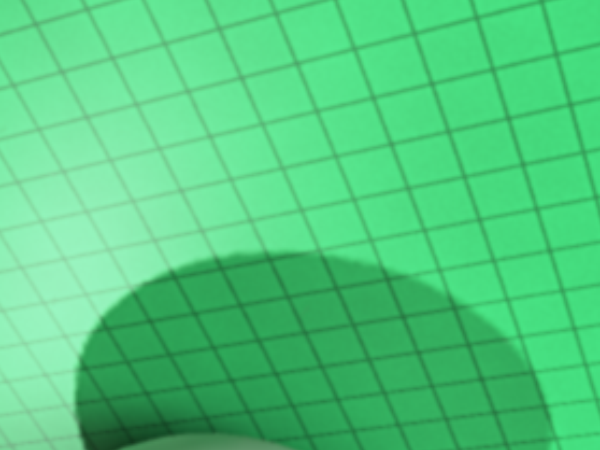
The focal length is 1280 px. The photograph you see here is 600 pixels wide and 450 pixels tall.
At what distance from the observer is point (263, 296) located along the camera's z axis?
0.23m

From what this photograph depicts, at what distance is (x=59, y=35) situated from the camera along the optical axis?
20.1 cm

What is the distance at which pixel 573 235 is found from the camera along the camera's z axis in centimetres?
21.6

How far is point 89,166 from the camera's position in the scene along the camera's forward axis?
0.715ft

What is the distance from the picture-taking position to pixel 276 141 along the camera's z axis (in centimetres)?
21.0

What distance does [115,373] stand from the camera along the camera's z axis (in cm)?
25.2
